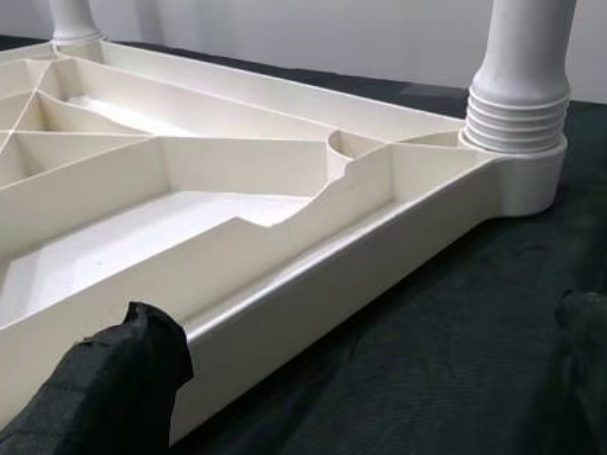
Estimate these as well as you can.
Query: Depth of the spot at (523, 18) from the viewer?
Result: That's 25 cm.
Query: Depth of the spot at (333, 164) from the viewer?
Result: That's 30 cm.
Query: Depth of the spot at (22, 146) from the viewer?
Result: That's 34 cm.
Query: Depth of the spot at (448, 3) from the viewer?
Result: That's 56 cm.
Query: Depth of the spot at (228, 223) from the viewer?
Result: That's 23 cm.
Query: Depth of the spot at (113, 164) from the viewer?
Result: That's 31 cm.
